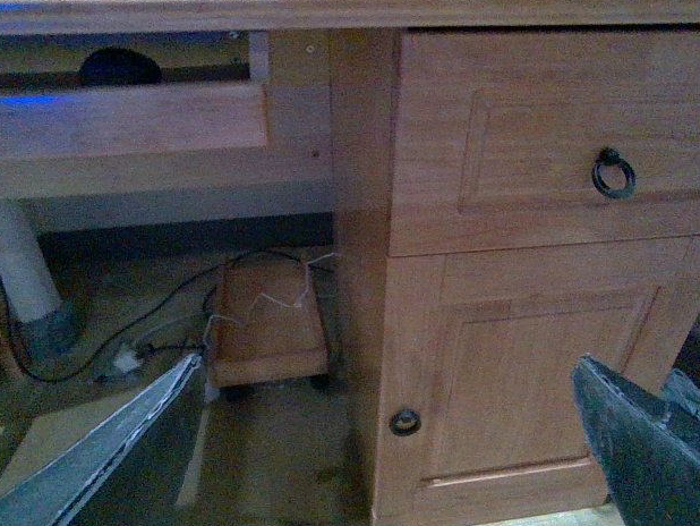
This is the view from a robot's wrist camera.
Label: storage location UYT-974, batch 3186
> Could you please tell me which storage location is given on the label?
The storage location on the label is UYT-974.
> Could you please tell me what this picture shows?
It shows the underside and front of a wooden desk, with a drawer and a cupboard door on the right, cables and a low wooden stand on the floor to the left, and gripper fingers at the lower edges.
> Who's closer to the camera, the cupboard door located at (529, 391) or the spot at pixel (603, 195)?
the spot at pixel (603, 195)
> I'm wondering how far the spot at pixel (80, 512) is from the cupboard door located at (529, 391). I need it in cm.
approximately 60.1 cm
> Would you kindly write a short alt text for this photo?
A wooden desk with ring-shaped dark handles, seen from a gripper's camera.
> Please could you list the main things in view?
Wooden desk, drawer, cupboard door, ring handles, cables, low wooden stand, gripper fingers
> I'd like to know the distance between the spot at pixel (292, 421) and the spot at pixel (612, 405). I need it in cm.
approximately 89.3 cm
